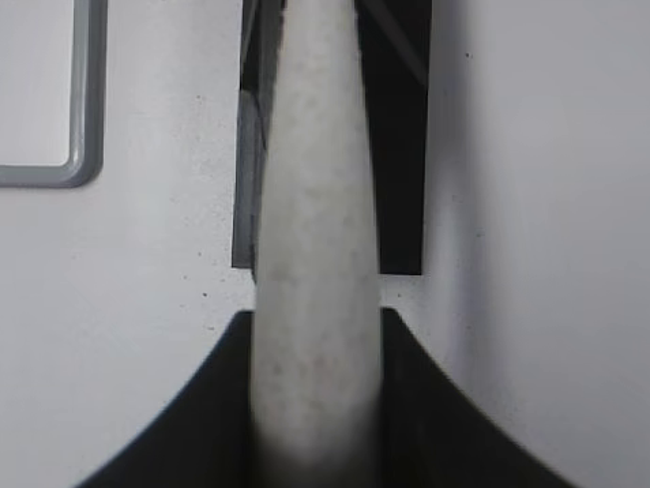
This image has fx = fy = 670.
| distance from camera to point (33, 71) (cm) | 28.0 |
| viewer distance to point (574, 431) (cm) | 27.0 |
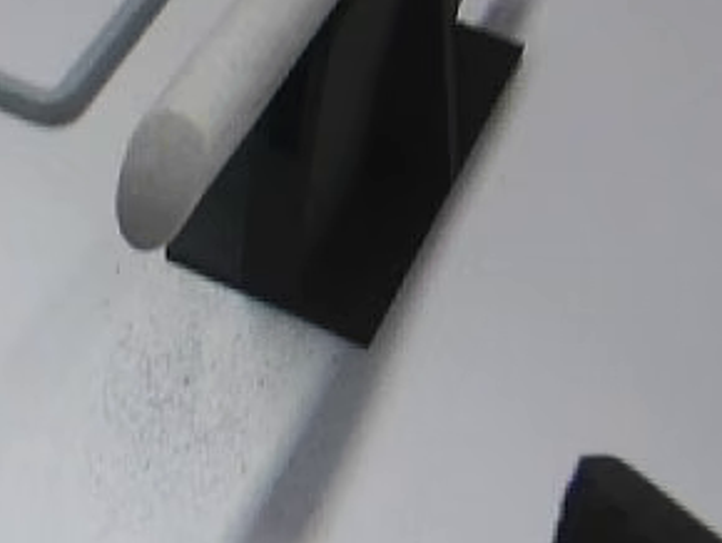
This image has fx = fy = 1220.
| distance from camera to point (349, 250) (cm) | 42.3 |
| viewer distance to point (285, 539) (cm) | 36.3 |
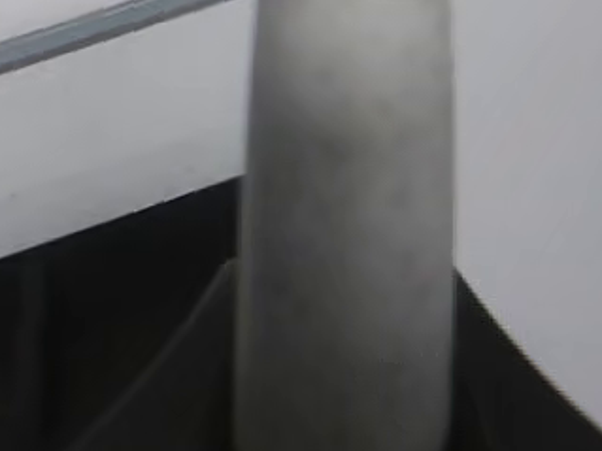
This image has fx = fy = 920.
| distance from camera to point (333, 384) (cm) | 7.8 |
| viewer distance to point (484, 342) (cm) | 9.5 |
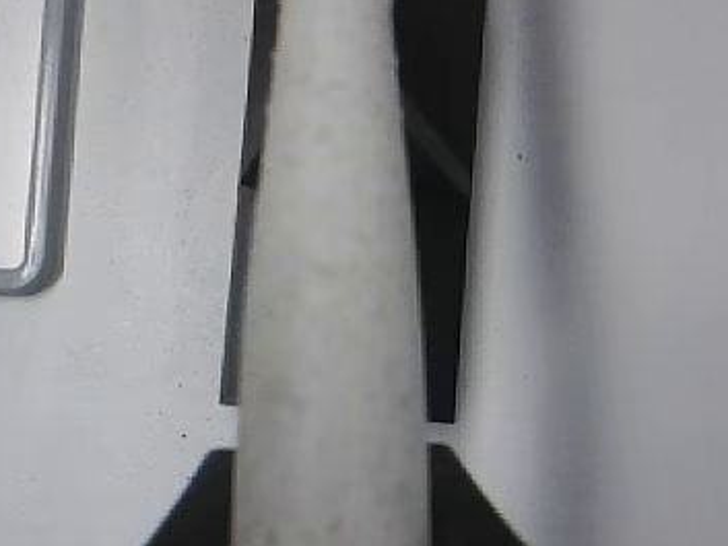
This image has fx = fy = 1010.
| distance from camera to point (238, 215) (cm) | 34.4 |
| viewer distance to point (632, 139) (cm) | 34.3 |
